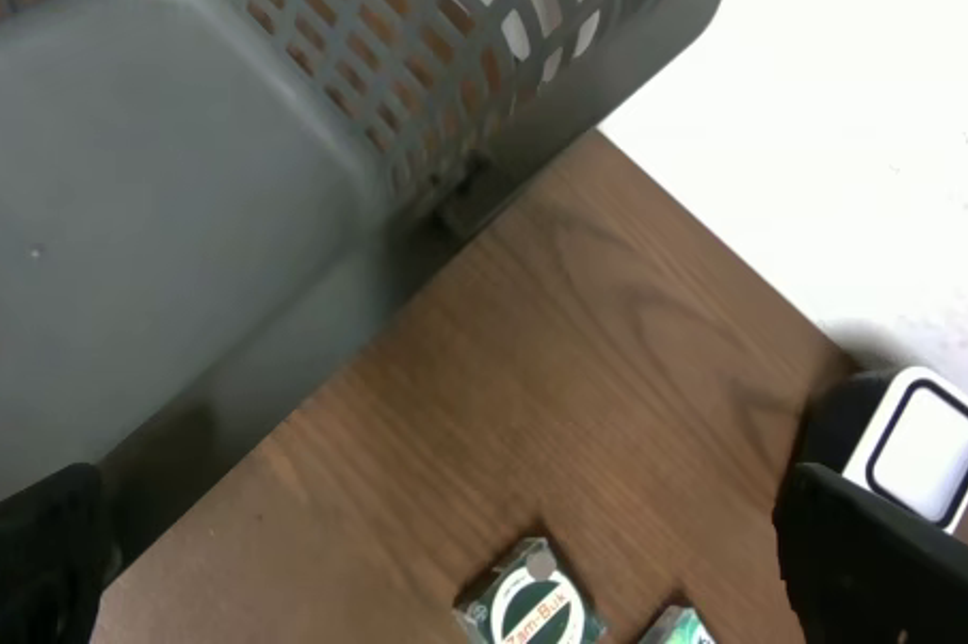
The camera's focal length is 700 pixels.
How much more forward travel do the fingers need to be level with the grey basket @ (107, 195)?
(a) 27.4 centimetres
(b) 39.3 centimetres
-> (a) 27.4 centimetres
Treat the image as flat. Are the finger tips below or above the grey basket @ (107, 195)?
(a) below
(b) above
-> (a) below
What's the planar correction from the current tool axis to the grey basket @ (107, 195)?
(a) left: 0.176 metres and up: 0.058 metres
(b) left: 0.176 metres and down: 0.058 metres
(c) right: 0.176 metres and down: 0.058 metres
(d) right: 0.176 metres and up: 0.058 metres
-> (b) left: 0.176 metres and down: 0.058 metres
